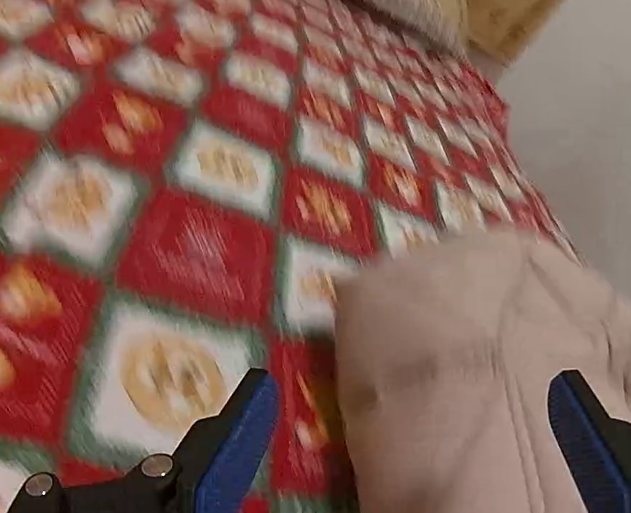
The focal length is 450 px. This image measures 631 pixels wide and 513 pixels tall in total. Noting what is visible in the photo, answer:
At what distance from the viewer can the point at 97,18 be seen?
16.06 inches

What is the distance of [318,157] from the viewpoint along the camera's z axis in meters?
0.441

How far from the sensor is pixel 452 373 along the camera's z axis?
0.190m

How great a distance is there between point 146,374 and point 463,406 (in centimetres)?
15.1

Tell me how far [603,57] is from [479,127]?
133.6 cm

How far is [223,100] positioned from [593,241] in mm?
1685

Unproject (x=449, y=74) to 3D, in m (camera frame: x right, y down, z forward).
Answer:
(0.389, -0.559, 1.239)

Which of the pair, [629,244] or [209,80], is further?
[629,244]

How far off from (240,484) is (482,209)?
0.568 m

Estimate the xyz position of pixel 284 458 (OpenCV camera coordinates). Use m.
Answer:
(-0.019, 0.101, 0.211)

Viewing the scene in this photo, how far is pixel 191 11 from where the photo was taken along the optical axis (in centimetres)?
55.0

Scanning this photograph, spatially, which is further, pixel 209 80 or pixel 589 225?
pixel 589 225

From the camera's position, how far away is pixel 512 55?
163.3 centimetres

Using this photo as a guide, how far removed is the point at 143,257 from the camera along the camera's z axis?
0.833 ft

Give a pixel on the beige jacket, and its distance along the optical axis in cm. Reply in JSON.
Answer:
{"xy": [502, 410], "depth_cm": 17.3}

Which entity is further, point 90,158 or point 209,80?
point 209,80

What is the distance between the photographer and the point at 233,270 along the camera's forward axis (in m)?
0.285

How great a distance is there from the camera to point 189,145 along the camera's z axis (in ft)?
1.139
